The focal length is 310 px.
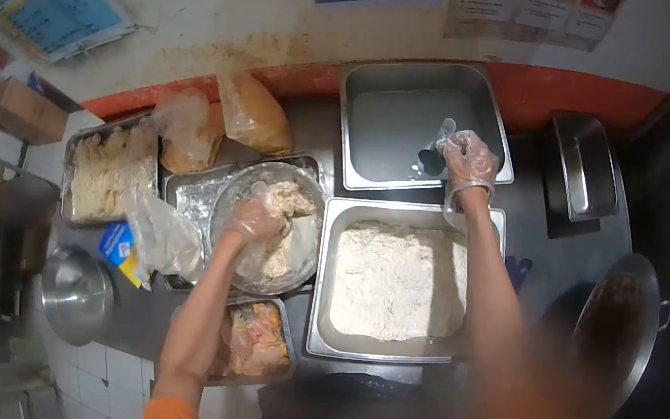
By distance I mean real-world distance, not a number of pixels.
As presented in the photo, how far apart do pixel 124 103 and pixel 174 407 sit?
0.709m

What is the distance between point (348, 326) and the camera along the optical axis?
577mm

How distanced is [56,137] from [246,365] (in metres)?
2.809

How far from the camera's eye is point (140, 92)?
23.61 inches

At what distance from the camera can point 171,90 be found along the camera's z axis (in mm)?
602

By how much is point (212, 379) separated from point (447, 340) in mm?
490

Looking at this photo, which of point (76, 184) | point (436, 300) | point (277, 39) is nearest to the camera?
point (277, 39)

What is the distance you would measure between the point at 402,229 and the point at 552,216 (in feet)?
1.867

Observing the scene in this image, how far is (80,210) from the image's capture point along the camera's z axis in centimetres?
65.0

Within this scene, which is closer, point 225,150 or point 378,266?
point 378,266

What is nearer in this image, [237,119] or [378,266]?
[237,119]

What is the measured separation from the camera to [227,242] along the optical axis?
45.9cm

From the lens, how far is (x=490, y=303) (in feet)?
1.262

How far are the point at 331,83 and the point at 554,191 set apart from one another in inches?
30.37

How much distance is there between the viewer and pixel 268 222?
515 millimetres

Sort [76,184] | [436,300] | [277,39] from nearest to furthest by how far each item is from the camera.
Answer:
[277,39], [436,300], [76,184]

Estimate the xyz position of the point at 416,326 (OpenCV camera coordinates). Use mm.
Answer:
(167, 232, 573)

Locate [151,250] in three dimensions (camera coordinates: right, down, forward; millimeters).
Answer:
(-282, 72, 423)

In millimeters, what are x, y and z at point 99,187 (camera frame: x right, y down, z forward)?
(-602, -42, 634)

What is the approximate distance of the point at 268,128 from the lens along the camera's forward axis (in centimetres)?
61.3

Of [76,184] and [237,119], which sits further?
[76,184]

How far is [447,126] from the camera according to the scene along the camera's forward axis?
503 mm

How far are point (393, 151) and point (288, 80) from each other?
28.0 centimetres
